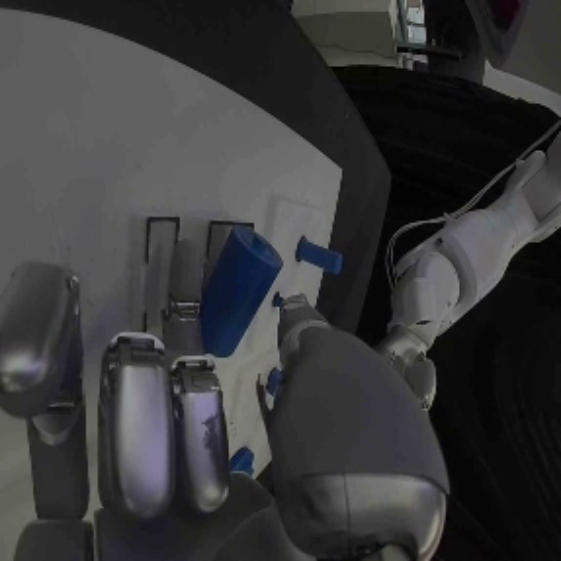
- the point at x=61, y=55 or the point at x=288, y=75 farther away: the point at x=288, y=75
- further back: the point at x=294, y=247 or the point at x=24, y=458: the point at x=294, y=247
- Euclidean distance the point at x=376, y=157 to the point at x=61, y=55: 512 mm
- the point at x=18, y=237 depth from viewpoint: 66 mm
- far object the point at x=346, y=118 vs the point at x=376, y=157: the point at x=376, y=157
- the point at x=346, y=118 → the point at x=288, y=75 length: 149 mm
